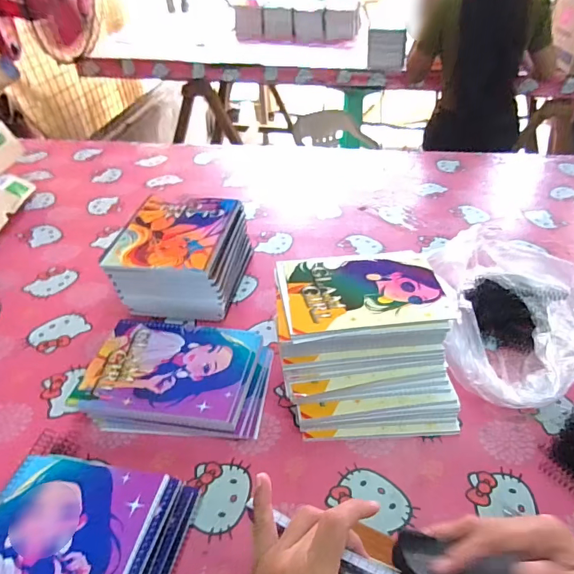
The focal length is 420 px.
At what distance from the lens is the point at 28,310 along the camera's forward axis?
2.358ft

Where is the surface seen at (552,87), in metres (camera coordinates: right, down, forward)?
(1.132, -0.829, 1.796)

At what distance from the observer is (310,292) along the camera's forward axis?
0.530 meters

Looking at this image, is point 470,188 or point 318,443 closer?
point 318,443

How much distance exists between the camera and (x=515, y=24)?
145.5cm

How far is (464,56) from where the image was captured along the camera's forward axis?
152.6 centimetres

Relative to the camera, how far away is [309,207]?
0.952 metres

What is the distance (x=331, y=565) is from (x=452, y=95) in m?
1.745

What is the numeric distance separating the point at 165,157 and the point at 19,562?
100.4cm

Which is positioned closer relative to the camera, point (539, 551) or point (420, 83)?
point (539, 551)

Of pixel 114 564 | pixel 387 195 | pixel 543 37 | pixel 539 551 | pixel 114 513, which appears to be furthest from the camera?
pixel 543 37

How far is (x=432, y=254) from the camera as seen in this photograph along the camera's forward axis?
651mm

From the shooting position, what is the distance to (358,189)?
3.343ft

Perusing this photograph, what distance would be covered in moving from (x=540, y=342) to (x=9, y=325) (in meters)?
0.794

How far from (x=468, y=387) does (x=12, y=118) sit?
174.3 cm

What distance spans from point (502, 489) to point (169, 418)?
1.284 ft

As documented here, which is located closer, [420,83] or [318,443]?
[318,443]

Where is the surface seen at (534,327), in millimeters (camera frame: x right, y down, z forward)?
(366, 61, 578)

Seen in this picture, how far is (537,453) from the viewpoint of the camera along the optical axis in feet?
1.472

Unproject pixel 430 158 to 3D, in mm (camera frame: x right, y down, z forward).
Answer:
(396, -340, 1161)

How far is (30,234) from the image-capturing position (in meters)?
0.901

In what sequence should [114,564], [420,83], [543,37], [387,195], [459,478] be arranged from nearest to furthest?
[114,564], [459,478], [387,195], [543,37], [420,83]

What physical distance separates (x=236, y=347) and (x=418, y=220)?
1.738 ft
